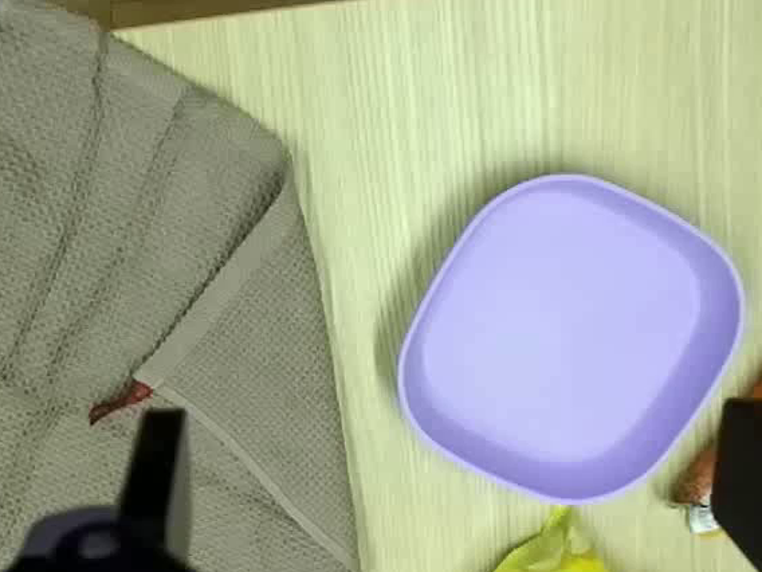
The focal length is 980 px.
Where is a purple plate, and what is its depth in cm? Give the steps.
Location: (578, 318)
Endpoints: (500, 481), (641, 198)
Size in the image = √((641 − 500)² + (481 − 198)²) = 316 px
Real size ≈ 18.7 cm
Depth = focal length × real size ÷ size in the image = 980 × 18.7 ÷ 316 = 58.0 cm
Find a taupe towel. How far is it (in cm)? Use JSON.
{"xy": [107, 274], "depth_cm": 56.6}
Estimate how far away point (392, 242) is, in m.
0.573
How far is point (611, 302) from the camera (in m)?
0.590
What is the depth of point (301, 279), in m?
0.562
